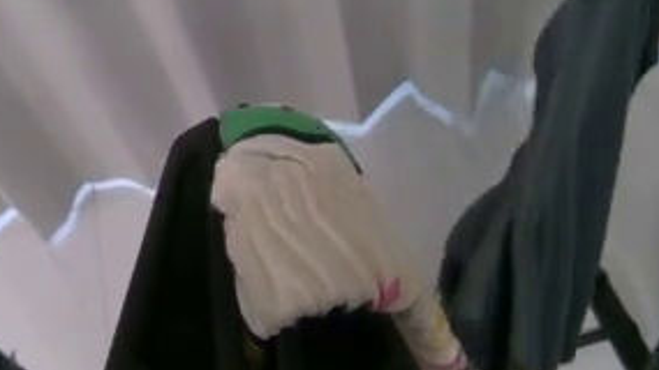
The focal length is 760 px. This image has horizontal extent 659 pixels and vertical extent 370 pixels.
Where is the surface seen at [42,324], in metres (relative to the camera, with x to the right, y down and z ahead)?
(-0.541, 0.271, 1.361)

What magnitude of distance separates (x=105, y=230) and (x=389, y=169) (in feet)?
1.841

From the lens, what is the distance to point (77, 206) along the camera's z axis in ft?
4.799

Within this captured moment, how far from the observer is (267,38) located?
4.120ft

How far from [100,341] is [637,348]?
0.860 m

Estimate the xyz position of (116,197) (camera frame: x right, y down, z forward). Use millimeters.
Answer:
(-429, 29, 1477)

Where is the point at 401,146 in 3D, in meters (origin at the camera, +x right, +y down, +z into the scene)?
(0.127, -0.071, 1.484)

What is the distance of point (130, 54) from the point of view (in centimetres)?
119.1

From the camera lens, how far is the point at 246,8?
118.5cm

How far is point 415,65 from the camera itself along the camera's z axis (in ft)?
4.711

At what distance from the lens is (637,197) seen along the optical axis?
4.537 feet

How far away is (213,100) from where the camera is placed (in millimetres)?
1318

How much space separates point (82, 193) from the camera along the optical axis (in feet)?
4.784

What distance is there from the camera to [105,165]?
142.2 cm
